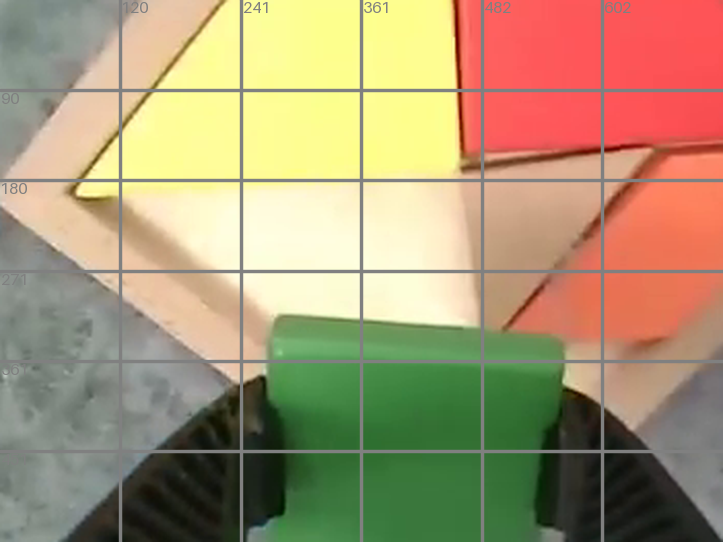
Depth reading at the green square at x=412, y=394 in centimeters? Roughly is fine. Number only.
12
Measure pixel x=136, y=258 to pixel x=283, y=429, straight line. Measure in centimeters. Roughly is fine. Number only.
6
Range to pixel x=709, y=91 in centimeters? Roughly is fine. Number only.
16
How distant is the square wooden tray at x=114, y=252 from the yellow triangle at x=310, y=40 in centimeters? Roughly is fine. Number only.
5
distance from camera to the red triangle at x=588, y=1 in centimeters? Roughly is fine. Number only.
16
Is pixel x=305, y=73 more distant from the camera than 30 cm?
no
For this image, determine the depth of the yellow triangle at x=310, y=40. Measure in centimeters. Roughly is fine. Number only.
16
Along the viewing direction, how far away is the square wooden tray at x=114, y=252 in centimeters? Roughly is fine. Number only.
17
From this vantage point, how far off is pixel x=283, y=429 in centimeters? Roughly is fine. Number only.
13
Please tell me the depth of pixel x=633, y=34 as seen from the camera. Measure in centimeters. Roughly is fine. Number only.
16
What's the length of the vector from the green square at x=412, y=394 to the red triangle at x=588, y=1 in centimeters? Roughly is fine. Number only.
8
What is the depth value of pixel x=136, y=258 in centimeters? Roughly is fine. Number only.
17
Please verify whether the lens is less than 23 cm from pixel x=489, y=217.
yes
